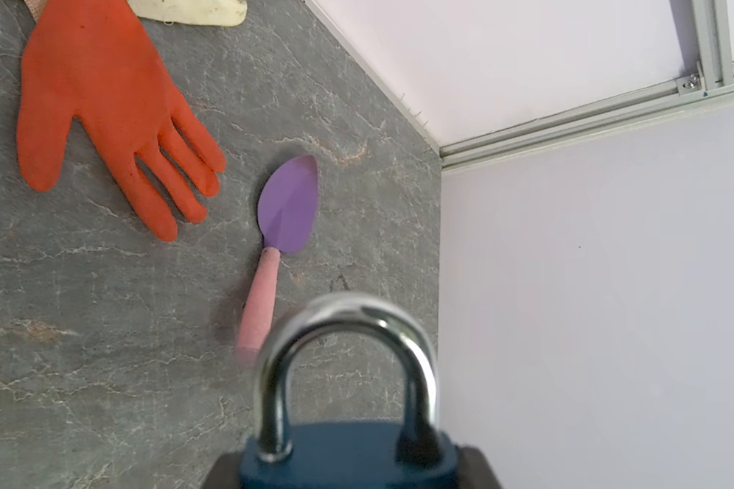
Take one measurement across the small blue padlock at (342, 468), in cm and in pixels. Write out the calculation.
Real size ≈ 3.6 cm
Endpoints: (240, 468), (456, 468)
Size in the image = 456 − 240 = 216 px
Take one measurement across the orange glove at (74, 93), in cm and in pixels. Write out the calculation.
Real size ≈ 11.2 cm
Endpoints: (18, 128), (154, 45)
Size in the image = √((154 − 18)² + (128 − 45)²) = 159 px
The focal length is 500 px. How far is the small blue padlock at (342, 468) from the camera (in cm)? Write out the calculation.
Distance = focal length × real size ÷ size in the image = 500 × 3.6 ÷ 216 = 8.3 cm
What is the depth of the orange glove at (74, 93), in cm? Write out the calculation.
Distance = focal length × real size ÷ size in the image = 500 × 11.2 ÷ 159 = 35.2 cm
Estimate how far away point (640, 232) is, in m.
0.667
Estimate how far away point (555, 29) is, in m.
0.644
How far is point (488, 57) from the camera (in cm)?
69.5
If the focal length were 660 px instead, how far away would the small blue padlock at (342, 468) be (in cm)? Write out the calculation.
Distance = focal length × real size ÷ size in the image = 660 × 3.6 ÷ 216 = 11.0 cm
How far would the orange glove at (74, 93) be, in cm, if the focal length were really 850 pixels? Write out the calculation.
Distance = focal length × real size ÷ size in the image = 850 × 11.2 ÷ 159 = 59.9 cm
